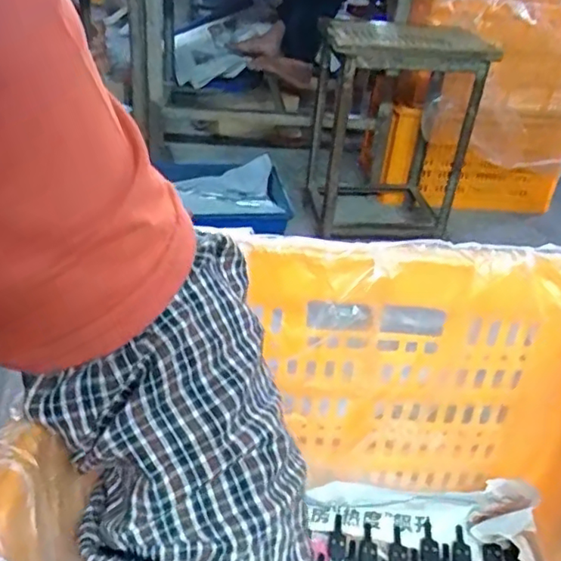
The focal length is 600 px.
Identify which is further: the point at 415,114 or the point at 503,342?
the point at 415,114

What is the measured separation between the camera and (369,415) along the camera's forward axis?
1.417 feet

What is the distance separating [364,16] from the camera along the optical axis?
1954mm

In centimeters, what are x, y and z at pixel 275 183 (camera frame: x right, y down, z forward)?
(-1.3, -26.1, 160.9)

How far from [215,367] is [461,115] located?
125.5 cm

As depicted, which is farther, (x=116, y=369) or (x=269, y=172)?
(x=269, y=172)

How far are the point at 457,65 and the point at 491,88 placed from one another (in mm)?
254

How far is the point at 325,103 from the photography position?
1452 millimetres

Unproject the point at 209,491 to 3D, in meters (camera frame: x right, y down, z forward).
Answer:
(-0.029, 0.087, 0.247)

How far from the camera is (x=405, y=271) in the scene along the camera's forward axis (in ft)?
1.232

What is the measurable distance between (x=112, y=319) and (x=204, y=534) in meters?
0.096

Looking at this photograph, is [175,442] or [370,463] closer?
[175,442]

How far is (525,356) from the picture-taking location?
40.5 cm

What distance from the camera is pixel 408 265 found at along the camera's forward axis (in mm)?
375

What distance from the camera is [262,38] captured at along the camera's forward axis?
204.9cm

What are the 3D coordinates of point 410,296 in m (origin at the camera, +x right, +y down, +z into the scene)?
(0.082, 0.010, 0.380)

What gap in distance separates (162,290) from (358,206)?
154.0 cm

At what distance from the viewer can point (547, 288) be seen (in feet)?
1.225

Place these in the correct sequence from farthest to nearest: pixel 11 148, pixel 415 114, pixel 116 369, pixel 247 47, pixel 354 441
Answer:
pixel 247 47, pixel 415 114, pixel 354 441, pixel 116 369, pixel 11 148

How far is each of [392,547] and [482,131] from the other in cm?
114.3

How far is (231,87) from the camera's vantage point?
7.097 ft

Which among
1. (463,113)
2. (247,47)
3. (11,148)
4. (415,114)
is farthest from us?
(247,47)

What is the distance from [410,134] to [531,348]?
1.231m
